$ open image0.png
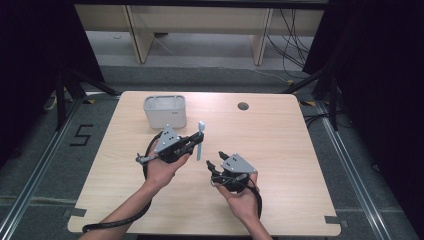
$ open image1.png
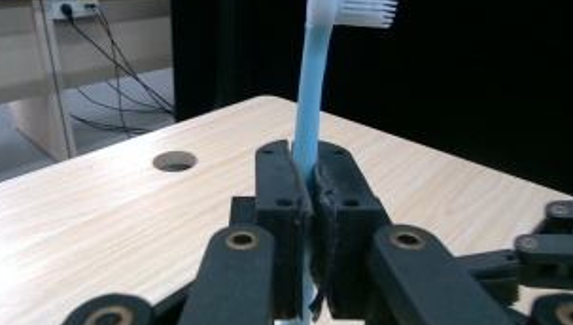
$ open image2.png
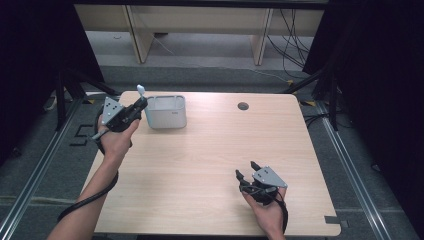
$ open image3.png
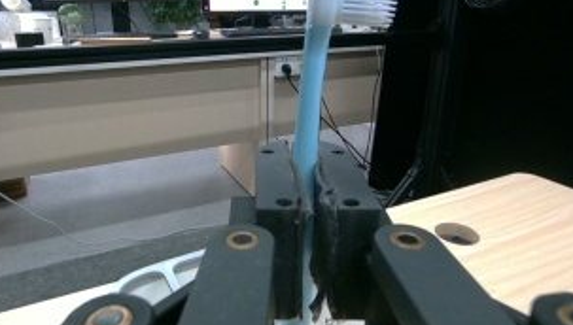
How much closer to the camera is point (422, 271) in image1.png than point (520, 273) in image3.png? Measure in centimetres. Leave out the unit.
37.1
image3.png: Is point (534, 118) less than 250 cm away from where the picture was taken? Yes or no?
Yes
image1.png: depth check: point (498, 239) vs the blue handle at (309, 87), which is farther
point (498, 239)
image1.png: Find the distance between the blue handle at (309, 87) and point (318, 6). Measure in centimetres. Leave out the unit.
1.8
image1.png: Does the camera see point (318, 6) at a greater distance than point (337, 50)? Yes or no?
No
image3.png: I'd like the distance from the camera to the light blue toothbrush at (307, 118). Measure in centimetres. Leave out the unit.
9.7
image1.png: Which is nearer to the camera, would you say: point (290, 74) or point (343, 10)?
point (343, 10)
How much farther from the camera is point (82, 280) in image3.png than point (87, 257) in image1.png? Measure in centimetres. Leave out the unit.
106.7
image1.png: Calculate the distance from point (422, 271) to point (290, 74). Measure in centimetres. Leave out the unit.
133.1
